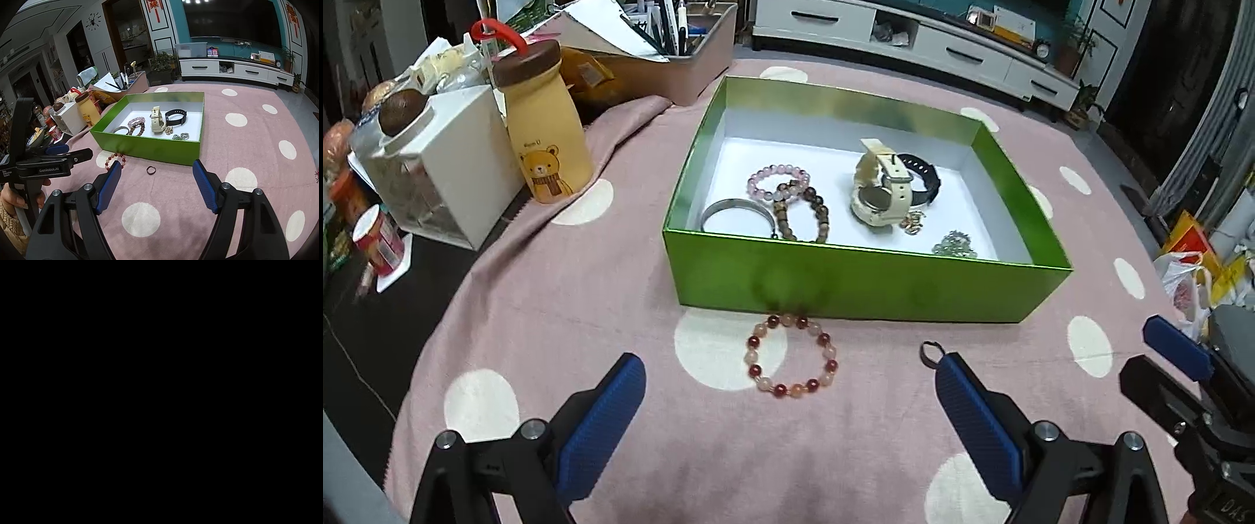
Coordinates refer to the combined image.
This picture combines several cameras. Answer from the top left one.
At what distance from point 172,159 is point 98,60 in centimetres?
321.9

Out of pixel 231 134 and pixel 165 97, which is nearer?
pixel 231 134

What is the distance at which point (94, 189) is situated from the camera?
0.07 m

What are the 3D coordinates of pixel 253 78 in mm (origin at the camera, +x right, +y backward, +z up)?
(1457, -1320, 781)

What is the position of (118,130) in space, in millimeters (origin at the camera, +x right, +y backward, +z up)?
(-132, -395, 0)

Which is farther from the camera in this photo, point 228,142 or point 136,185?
point 228,142

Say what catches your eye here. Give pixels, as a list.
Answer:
- ring (151, 170)
- bracelet (111, 160)

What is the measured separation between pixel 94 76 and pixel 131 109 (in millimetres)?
416

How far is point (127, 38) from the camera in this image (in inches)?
129.95

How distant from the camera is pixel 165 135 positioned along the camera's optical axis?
13.15 inches

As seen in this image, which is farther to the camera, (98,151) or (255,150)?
(98,151)

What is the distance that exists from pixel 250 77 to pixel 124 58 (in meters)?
2.62

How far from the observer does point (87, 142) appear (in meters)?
0.39

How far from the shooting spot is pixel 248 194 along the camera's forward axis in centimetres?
6.3

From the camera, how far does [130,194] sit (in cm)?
22.1

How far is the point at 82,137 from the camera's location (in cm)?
41.9

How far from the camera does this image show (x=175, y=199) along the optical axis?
0.20 meters

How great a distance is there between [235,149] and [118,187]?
0.922 ft
